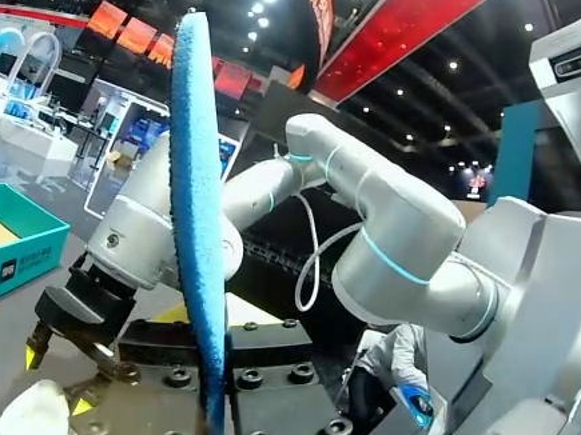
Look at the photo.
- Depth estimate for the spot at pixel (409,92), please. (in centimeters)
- The spot at pixel (409,92) sits 558.2 centimeters from the camera.
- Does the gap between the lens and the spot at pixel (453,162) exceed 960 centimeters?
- No.
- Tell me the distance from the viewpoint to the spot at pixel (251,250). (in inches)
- In this image, the depth of the spot at pixel (251,250) is roughly 95.0 inches.
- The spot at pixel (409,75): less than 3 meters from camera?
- No.
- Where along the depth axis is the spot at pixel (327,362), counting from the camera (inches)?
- Measured from the camera, the spot at pixel (327,362) is 93.1 inches away.
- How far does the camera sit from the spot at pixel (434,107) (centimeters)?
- From the lens, the spot at pixel (434,107) is about 563.6 centimeters away.
